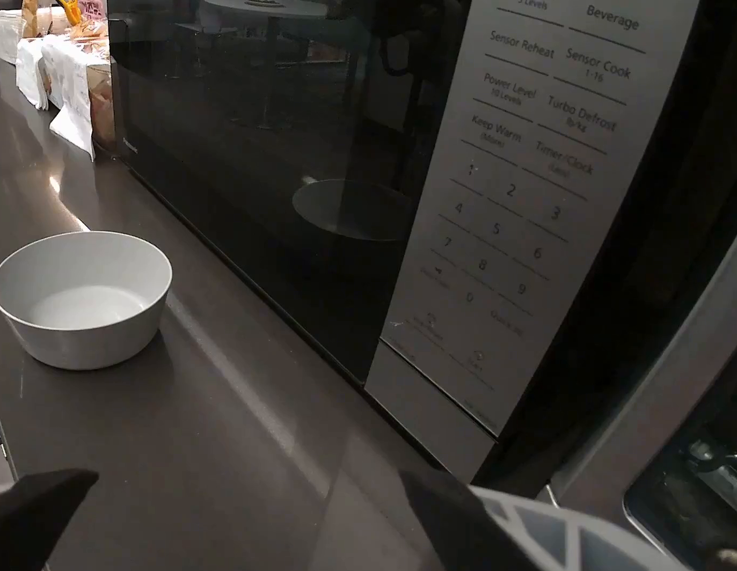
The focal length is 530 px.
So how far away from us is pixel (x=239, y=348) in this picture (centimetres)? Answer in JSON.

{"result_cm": 35.4}

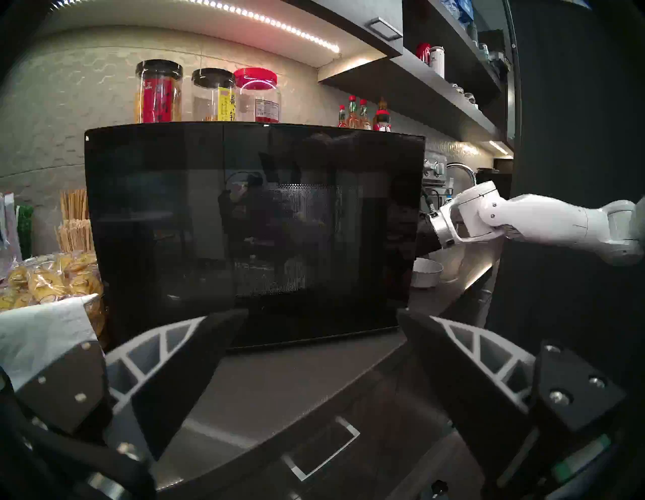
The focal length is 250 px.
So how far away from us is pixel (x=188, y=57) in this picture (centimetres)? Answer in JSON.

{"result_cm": 57.7}

